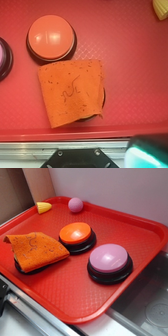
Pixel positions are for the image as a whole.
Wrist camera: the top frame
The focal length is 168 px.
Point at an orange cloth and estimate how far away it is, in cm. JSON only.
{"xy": [72, 91], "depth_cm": 23.3}
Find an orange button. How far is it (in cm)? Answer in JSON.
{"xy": [51, 37], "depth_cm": 26.2}
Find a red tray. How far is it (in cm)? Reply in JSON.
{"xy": [148, 80], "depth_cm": 29.6}
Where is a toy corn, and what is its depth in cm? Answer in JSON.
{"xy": [163, 7], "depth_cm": 28.5}
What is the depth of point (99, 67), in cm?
25.4
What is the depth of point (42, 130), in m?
0.291
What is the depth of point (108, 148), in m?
0.284
